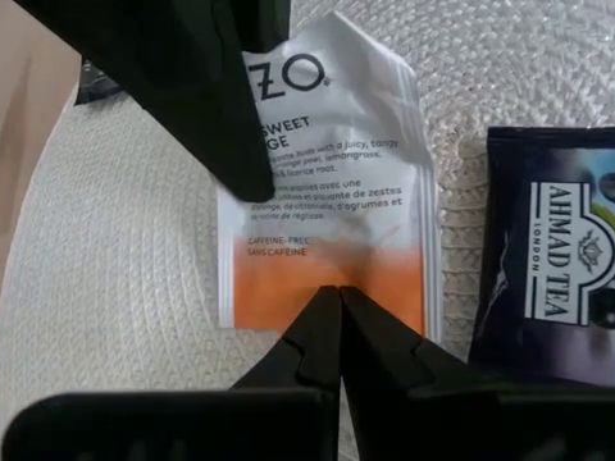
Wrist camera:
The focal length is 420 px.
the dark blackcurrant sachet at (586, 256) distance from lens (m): 0.087
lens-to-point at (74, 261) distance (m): 0.146
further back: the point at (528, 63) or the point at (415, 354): point at (528, 63)
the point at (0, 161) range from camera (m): 0.184
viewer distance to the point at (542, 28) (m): 0.110
